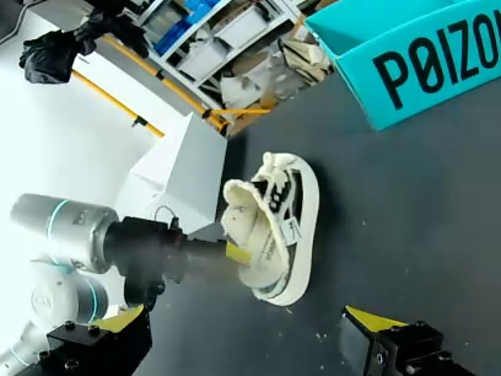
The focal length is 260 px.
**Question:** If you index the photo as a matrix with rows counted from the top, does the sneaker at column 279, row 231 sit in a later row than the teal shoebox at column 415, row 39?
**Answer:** yes

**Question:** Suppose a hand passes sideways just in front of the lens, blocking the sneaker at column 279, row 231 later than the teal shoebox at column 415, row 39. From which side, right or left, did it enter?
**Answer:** right

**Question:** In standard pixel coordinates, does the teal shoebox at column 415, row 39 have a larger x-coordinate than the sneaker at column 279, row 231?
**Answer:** yes

